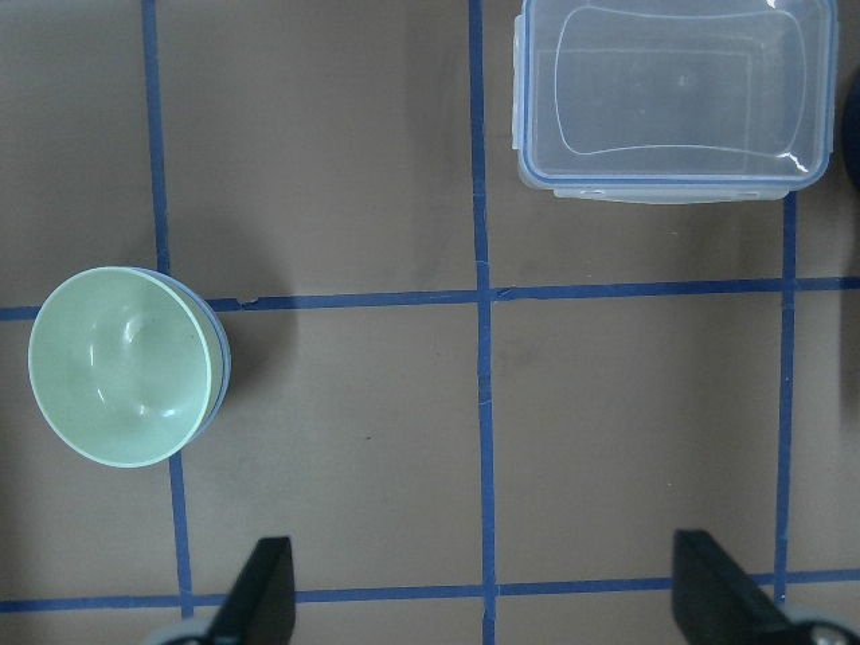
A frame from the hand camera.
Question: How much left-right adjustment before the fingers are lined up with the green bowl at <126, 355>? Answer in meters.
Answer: 0.246 m to the left.

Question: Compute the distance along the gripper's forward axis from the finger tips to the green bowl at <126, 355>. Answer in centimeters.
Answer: 31.6 cm.

